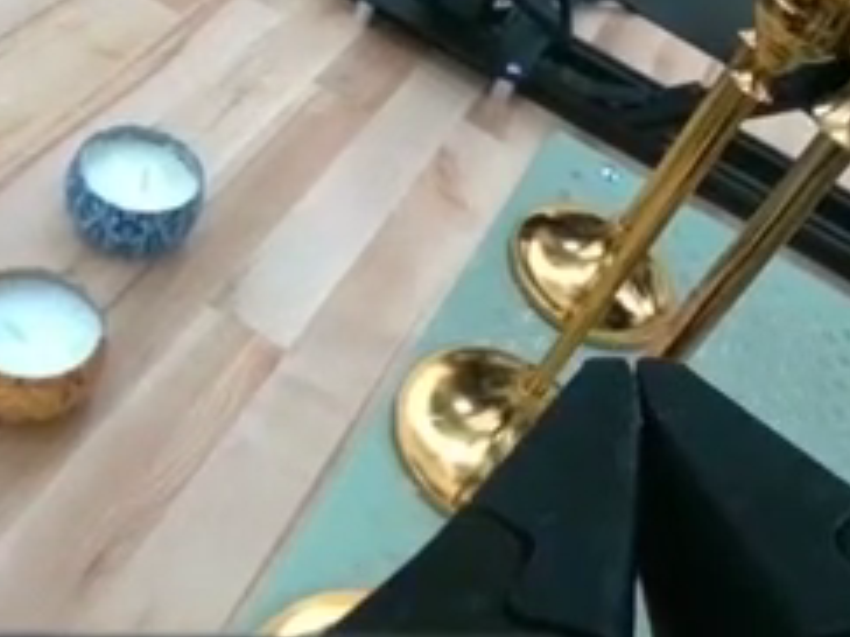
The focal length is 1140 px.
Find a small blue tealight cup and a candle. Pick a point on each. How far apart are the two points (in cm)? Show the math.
Small blue tealight cup: at (134, 169), depth ≈ 55.8 cm
Candle: at (19, 351), depth ≈ 46.4 cm
Offset in the image plane ≈ 8.0 cm
Depth offset = 55.8 − 46.4 = 9.4 cm
Distance = √(offset in the image plane² + depth offset²) = √(8.0² + 9.4²) = 12.3 cm
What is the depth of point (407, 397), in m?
0.359
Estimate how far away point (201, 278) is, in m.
0.574
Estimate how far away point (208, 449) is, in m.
0.506
